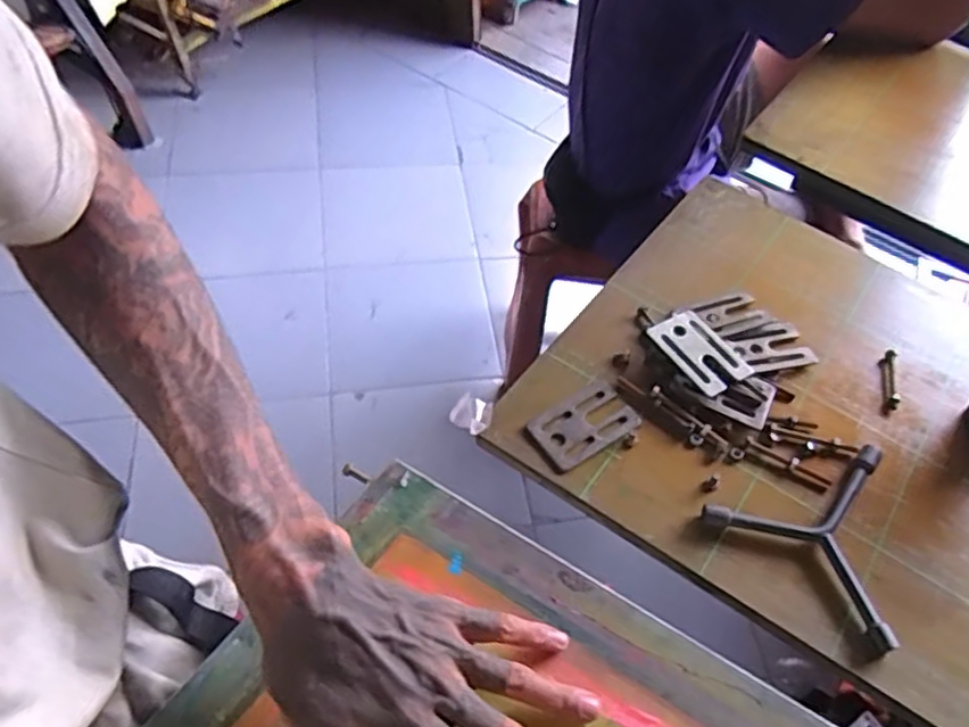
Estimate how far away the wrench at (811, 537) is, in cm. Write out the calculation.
Edge pixels: (871, 445), (871, 659)
Real size across the line of sight ≈ 16.1 cm
Apparent size = 659 - 445 = 214 px
Focal length ≈ 710 px
Distance = focal length × real size / apparent size = 710 × 16.1 / 214 = 53.4 cm
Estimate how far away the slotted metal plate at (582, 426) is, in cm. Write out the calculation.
Edge pixels: (539, 456), (624, 400)
Real size across the line of sight ≈ 8.0 cm
Apparent size = √((624 - 539)² + (456 - 400)²) = 102 px
Distance = focal length × real size / apparent size = 710 × 8.0 / 102 = 55.7 cm
